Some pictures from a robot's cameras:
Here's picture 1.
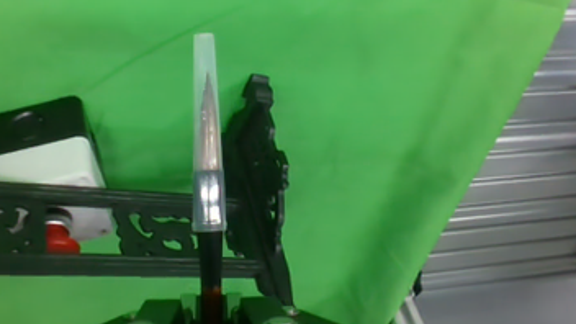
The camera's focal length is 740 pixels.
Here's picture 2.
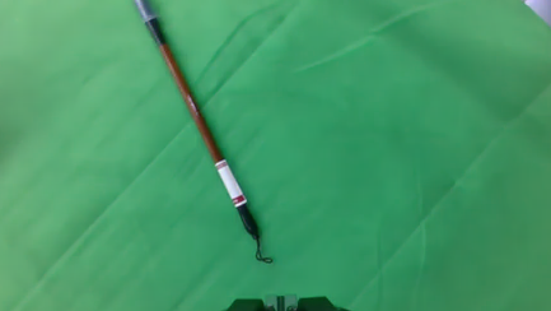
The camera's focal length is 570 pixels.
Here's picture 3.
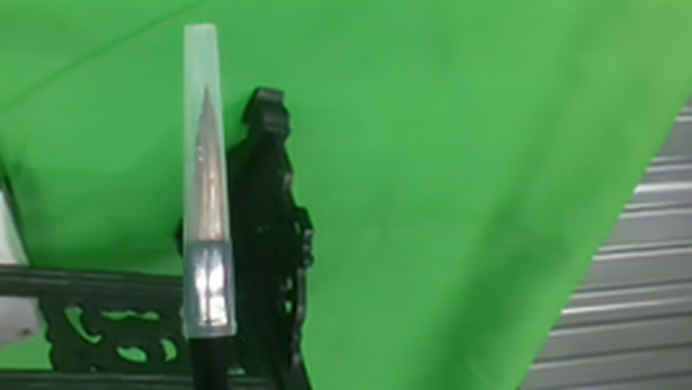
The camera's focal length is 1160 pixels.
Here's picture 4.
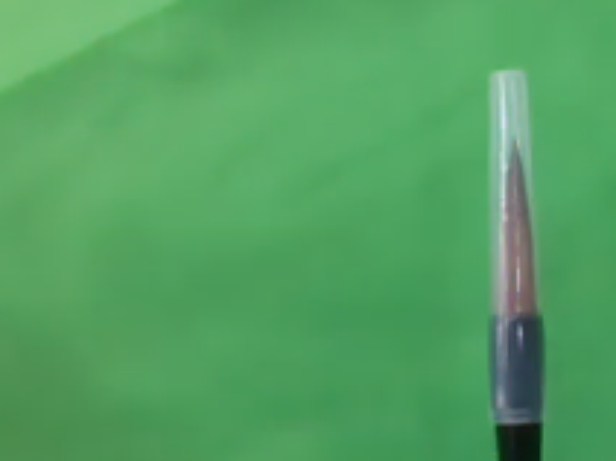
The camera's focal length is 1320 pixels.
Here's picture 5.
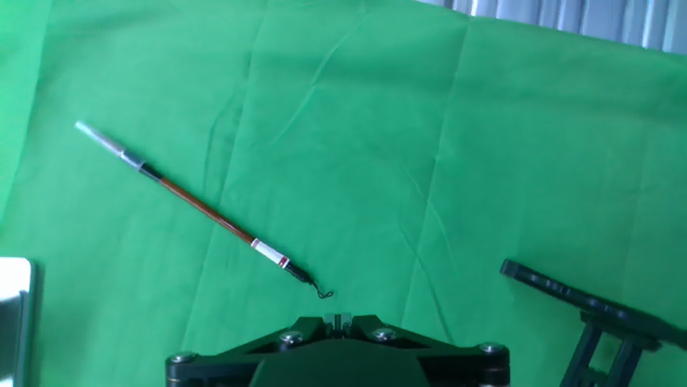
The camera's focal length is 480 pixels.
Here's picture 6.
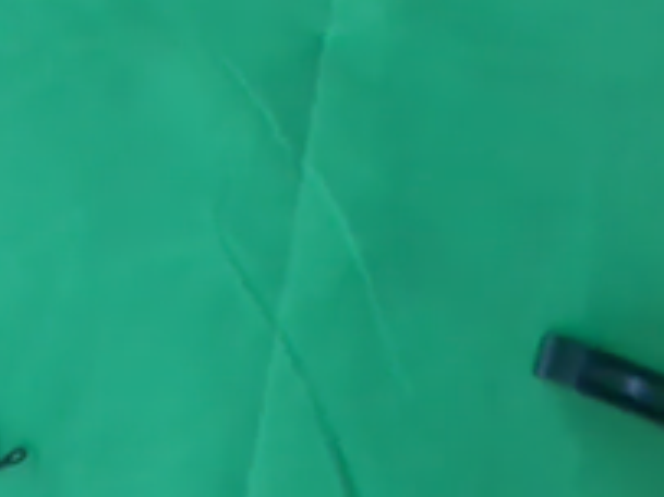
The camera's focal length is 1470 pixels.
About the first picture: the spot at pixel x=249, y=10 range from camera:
18.1 in
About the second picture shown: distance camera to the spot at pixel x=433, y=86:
17.0 in
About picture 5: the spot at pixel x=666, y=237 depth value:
17.0 in
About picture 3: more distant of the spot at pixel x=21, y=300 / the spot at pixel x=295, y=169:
the spot at pixel x=295, y=169
